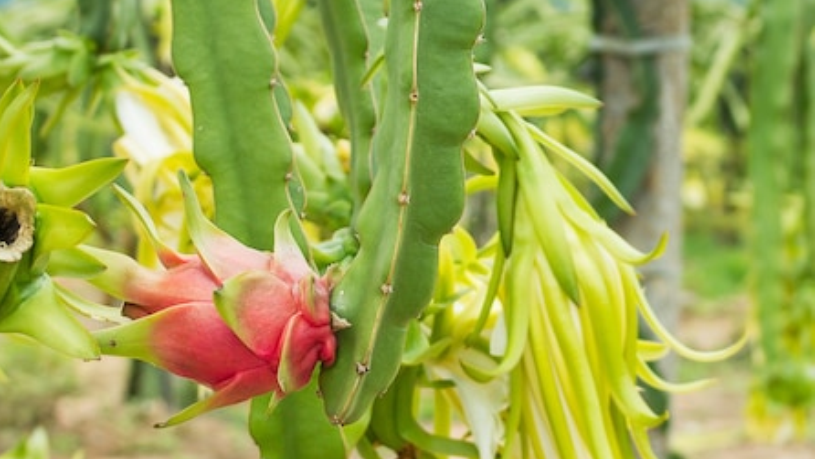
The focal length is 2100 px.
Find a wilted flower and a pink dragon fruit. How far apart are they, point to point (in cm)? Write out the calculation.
Wilted flower: at (571, 337), depth ≈ 108.7 cm
Pink dragon fruit: at (222, 311), depth ≈ 87.8 cm
Difference in the image plane ≈ 18.0 cm
Depth difference = 108.7 − 87.8 = 20.9 cm
Straight-line distance = √(difference in the image plane² + depth difference²) = √(18.0² + 20.9²) = 27.6 cm
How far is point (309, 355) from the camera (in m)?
0.897
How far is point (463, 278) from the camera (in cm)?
115.9
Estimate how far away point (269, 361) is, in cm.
89.0
